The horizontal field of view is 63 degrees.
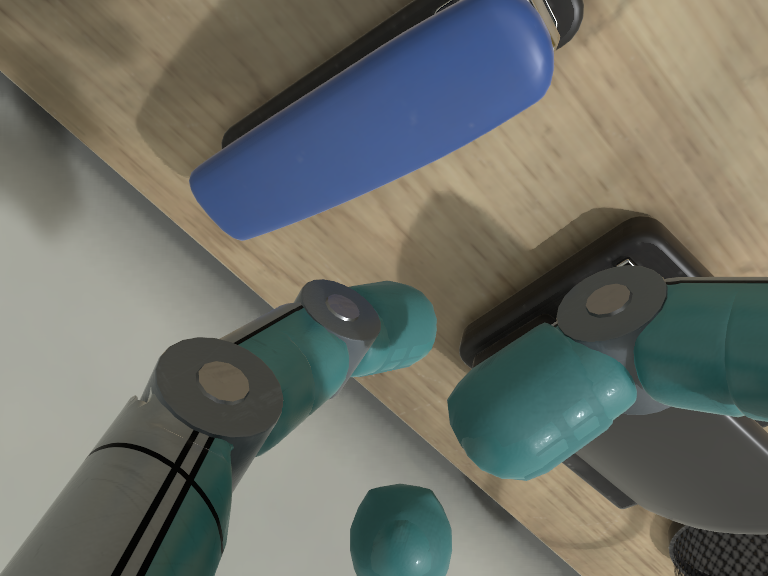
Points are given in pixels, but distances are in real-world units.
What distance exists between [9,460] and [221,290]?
0.127 meters

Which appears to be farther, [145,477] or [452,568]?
[452,568]

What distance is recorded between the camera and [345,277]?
297 mm

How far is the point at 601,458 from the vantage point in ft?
0.827

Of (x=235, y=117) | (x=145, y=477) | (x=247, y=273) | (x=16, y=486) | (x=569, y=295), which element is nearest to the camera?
(x=145, y=477)

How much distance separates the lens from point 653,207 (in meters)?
0.238

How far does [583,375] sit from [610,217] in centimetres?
17.3

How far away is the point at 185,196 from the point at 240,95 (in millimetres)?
62

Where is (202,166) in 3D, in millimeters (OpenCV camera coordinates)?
(-66, -44, 228)

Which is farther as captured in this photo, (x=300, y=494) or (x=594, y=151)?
(x=300, y=494)

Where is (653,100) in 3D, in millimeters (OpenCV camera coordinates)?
(92, -64, 214)

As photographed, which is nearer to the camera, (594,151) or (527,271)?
(594,151)

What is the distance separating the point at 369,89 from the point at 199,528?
0.448ft

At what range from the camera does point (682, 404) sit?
8.4cm

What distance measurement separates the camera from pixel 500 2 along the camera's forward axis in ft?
0.509

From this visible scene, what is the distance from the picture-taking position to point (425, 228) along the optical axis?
26.9cm

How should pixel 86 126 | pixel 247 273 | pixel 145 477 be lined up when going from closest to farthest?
pixel 145 477 → pixel 86 126 → pixel 247 273

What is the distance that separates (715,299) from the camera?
3.14 inches

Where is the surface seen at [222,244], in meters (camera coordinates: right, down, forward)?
(-0.078, -0.021, 0.303)

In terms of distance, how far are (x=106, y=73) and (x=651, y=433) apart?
253 mm

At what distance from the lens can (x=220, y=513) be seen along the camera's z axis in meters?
0.070

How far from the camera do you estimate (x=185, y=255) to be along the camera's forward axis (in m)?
0.315

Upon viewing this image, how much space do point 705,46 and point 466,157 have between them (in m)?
0.087
